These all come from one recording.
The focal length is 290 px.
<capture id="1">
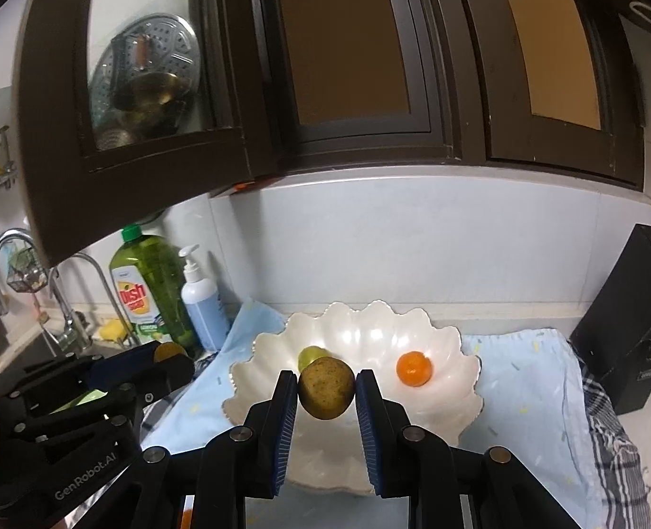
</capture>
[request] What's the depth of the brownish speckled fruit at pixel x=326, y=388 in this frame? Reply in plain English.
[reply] The camera sees the brownish speckled fruit at pixel x=326, y=388 at a depth of 10.8 centimeters.
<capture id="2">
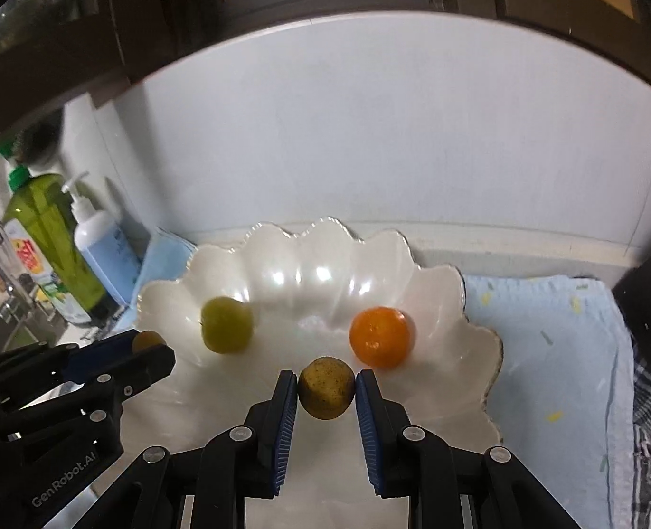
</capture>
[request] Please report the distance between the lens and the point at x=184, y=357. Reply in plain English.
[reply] From the viewpoint of this photo, the point at x=184, y=357 is 22.8 centimeters away.
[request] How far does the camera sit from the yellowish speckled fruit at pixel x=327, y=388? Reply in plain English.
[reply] The depth of the yellowish speckled fruit at pixel x=327, y=388 is 10.8 centimeters.
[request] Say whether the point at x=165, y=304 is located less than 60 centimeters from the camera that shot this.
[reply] Yes.
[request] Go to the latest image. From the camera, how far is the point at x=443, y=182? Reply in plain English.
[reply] The depth of the point at x=443, y=182 is 22.7 centimeters.
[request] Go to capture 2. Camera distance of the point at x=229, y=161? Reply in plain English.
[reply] Measured from the camera, the point at x=229, y=161 is 24.8 centimeters away.
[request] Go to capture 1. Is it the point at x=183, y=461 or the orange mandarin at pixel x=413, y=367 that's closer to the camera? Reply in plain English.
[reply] When the point at x=183, y=461 and the orange mandarin at pixel x=413, y=367 are compared by distance to the camera, the closer is the point at x=183, y=461.
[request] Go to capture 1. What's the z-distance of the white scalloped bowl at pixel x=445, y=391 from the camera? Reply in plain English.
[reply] From the lens, the white scalloped bowl at pixel x=445, y=391 is about 29.2 centimeters away.
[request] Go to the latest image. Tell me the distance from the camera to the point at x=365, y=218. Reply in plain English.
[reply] From the lens, the point at x=365, y=218 is about 26.7 centimeters away.
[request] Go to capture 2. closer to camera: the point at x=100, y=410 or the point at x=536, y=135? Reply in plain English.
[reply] When the point at x=100, y=410 and the point at x=536, y=135 are compared by distance to the camera, the closer is the point at x=100, y=410.
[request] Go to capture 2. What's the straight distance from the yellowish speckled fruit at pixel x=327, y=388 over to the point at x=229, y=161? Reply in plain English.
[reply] A straight line from the yellowish speckled fruit at pixel x=327, y=388 to the point at x=229, y=161 would be 22.0 centimeters long.
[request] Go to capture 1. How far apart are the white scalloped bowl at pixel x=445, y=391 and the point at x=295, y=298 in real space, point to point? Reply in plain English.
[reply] The distance from the white scalloped bowl at pixel x=445, y=391 to the point at x=295, y=298 is 26.4 centimeters.
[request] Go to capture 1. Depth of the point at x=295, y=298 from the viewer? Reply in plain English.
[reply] The estimated depth of the point at x=295, y=298 from the camera is 45.7 centimeters.
